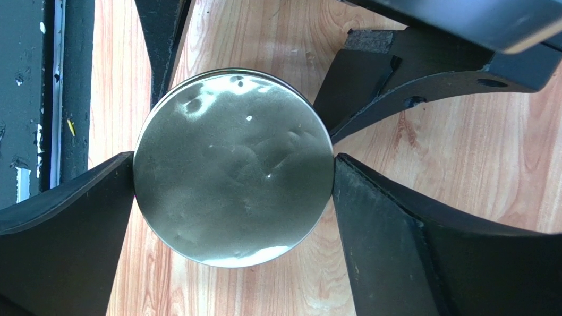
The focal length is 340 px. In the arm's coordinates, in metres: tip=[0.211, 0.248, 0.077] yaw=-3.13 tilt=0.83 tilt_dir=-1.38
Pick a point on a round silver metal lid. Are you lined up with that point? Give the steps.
Round silver metal lid: at (233, 157)
Going straight down, the gripper lands at: (229, 163)
Offset right in the image ≈ 0.005 m
Offset up in the image ≈ 0.005 m
Image right, in the arm's axes = (cos(yaw), sin(yaw)) = (cos(-3.13), sin(-3.13)) = (-1.000, -0.012)
Image up, in the arm's axes = (-sin(yaw), cos(yaw)) = (0.012, -1.000)
Move = offset right × image right + offset up × image up = 0.005 × (-1.000, -0.012) + 0.005 × (0.012, -1.000) = (-0.005, -0.005) m
Target = tip + move = (0.211, 0.248) + (-0.005, -0.005) = (0.206, 0.243) m
Length of the move = √((-0.005)² + (-0.005)²) = 0.007 m
Lined up (within 0.02 m)? 0.007 < 0.02, so yes
